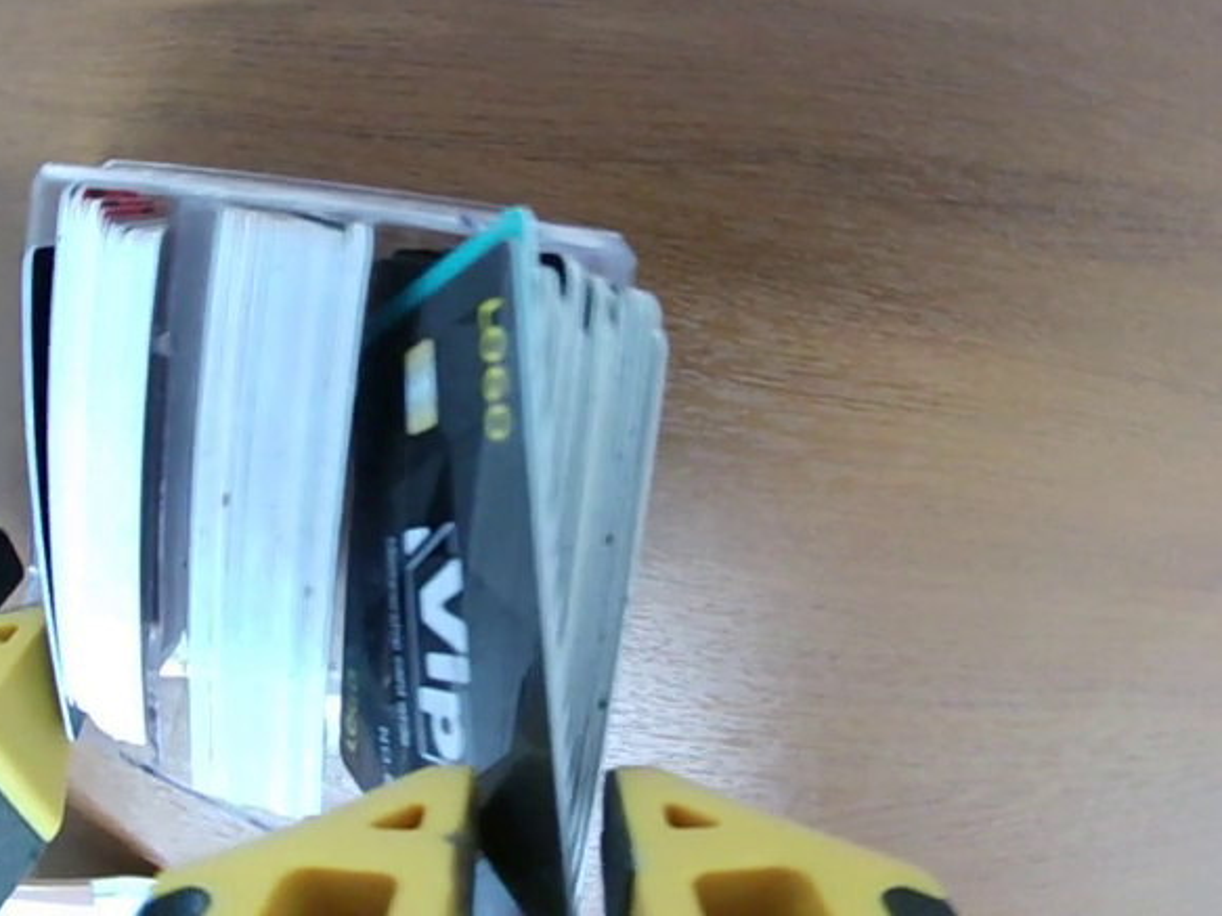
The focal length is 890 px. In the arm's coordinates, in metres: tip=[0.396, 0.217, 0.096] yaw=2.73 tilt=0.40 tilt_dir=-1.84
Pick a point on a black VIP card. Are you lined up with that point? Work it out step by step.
Black VIP card: pixel (445, 585)
Going straight down, the gripper lands at: (598, 770)
Error right in the image ≈ -0.017 m
Error up in the image ≈ 0.021 m
Image right, in the arm's axes = (cos(yaw), sin(yaw)) = (cos(2.73), sin(2.73)) = (-0.916, 0.400)
Image up, in the arm's axes = (-sin(yaw), cos(yaw)) = (-0.400, -0.916)
Move = error right × image right + error up × image up = -0.017 × (-0.916, 0.400) + 0.021 × (-0.400, -0.916) = (0.007, -0.026) m
Target = tip + move = (0.396, 0.217) + (0.007, -0.026) = (0.403, 0.191) m
Distance to move = √(0.007² + (-0.026)²) = 0.027 m
Lined up (within 0.02 m)? 0.027 ≥ 0.02, so no
